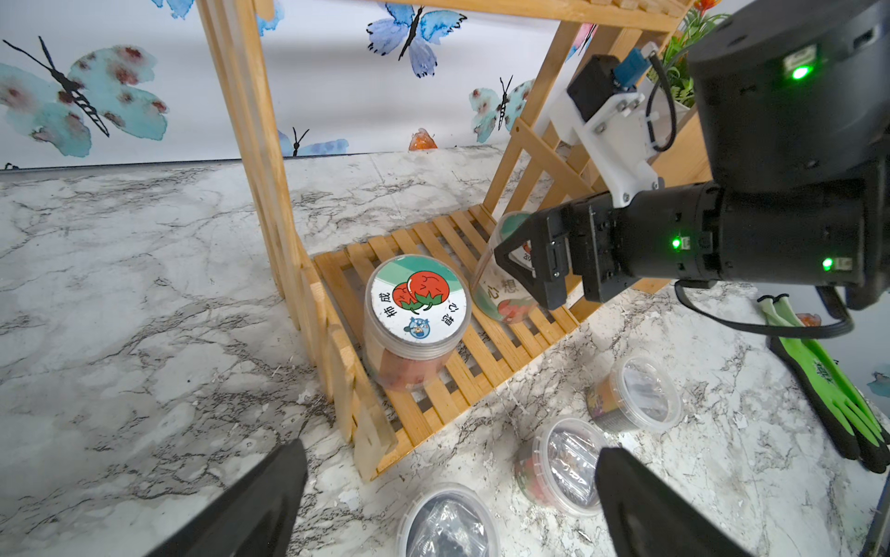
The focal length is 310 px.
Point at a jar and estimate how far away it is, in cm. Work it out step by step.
Pixel: (418, 312)
Endpoints: (363, 322), (468, 323)
Size in pixels = √((468 - 363)² + (323 - 322)²) = 105 px
Physical size ≈ 7.7 cm
Distance from the camera = focal length × physical size / size in pixels = 310 × 7.7 / 105 = 22.7 cm
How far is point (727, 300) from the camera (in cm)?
54.0
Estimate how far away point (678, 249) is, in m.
0.169
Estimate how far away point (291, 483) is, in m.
0.092
